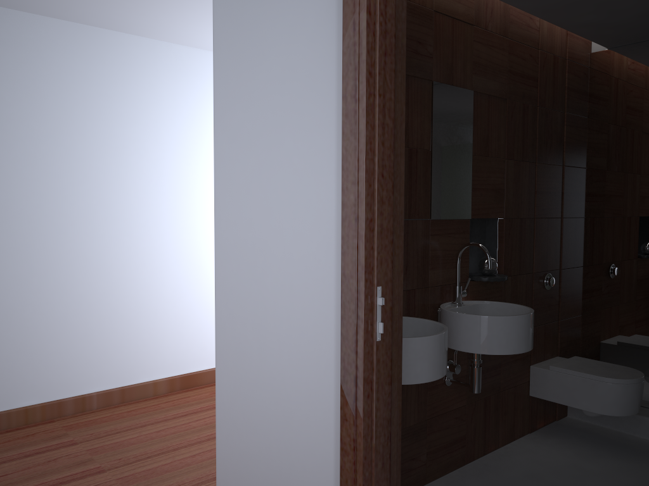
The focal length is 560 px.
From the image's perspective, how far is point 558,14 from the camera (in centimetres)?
288

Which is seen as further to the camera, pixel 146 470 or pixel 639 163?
pixel 639 163

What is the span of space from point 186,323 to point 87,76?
1789mm

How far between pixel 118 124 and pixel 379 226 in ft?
9.35

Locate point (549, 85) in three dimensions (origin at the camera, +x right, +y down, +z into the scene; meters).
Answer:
(1.30, -0.91, 3.26)

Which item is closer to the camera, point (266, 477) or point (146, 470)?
point (266, 477)

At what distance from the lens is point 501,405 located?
309cm

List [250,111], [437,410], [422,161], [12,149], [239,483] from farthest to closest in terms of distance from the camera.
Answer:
[12,149] → [437,410] → [422,161] → [239,483] → [250,111]

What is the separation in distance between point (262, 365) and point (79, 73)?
2.62 metres

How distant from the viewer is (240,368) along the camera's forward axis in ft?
6.28

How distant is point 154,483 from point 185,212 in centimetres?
193

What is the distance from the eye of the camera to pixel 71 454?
3.00 meters

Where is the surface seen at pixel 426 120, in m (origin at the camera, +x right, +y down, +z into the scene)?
(0.46, -0.56, 2.56)

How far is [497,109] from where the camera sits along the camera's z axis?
2.94 metres

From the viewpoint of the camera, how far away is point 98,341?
12.1 ft

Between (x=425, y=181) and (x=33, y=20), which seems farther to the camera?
(x=33, y=20)

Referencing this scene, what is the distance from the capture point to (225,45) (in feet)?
6.29

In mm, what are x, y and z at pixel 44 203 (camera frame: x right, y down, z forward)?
(-1711, -242, 3429)

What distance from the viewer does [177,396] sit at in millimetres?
3934

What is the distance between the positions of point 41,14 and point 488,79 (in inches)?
104

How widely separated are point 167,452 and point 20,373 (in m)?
1.10

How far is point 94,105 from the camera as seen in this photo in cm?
359

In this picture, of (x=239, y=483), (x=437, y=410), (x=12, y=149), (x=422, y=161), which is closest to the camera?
(x=239, y=483)
